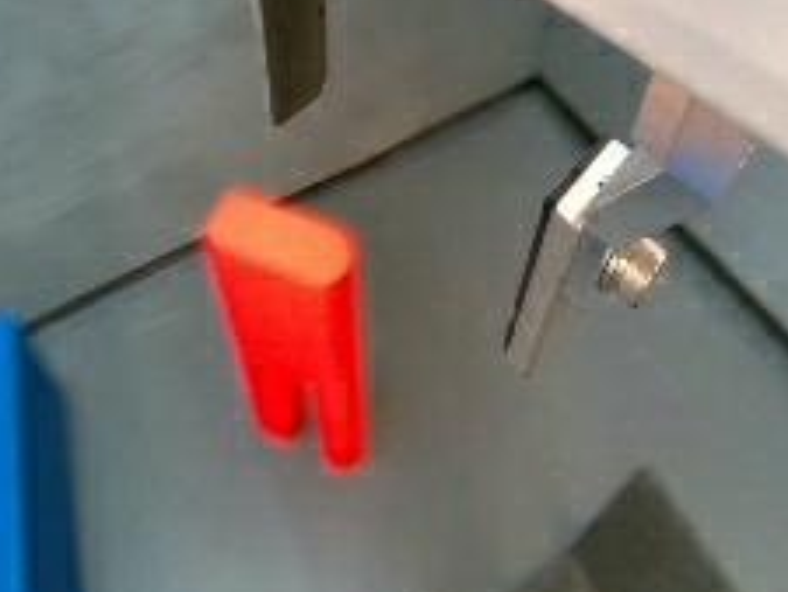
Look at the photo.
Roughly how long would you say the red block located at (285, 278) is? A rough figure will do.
around 10 centimetres

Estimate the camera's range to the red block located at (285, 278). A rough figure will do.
around 18 centimetres

